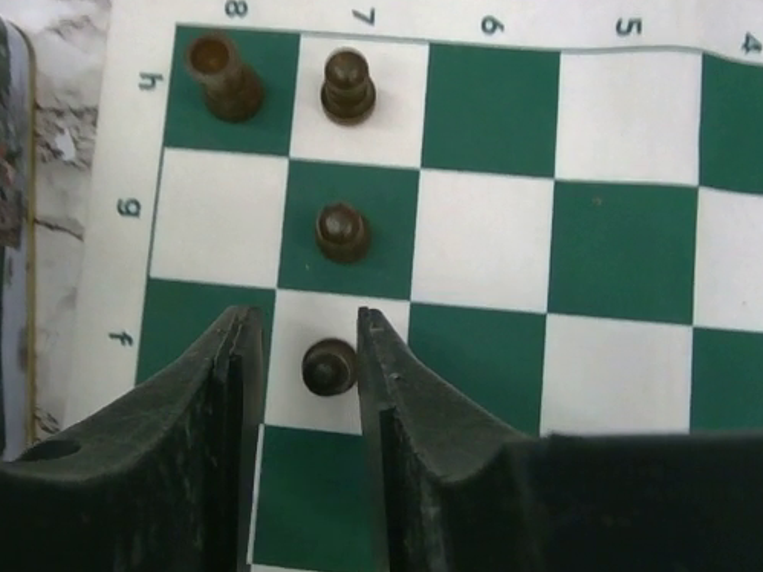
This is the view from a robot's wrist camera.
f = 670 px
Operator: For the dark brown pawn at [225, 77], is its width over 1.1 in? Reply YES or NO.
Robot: NO.
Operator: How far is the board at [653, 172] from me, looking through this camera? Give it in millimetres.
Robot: 182 mm.
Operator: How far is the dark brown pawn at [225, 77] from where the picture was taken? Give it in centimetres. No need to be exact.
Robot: 16 cm.
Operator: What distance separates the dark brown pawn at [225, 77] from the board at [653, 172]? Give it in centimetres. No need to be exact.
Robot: 12 cm.
